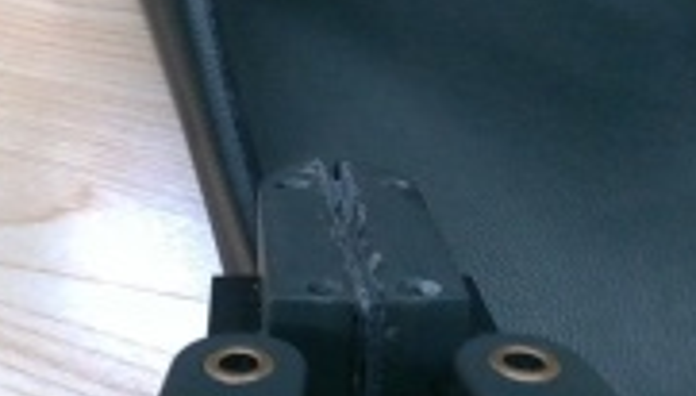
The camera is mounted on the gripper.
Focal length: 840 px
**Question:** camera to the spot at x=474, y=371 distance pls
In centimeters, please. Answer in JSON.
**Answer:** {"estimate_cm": 7.4}

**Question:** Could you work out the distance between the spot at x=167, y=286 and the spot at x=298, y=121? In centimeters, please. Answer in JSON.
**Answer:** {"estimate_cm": 4.2}

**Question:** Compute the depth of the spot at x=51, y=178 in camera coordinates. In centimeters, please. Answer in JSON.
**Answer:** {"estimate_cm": 16.8}

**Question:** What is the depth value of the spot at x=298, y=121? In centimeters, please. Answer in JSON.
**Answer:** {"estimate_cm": 16.9}

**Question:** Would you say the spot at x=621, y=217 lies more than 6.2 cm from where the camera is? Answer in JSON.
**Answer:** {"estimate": true}

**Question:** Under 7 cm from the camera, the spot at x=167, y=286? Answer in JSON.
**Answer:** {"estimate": false}

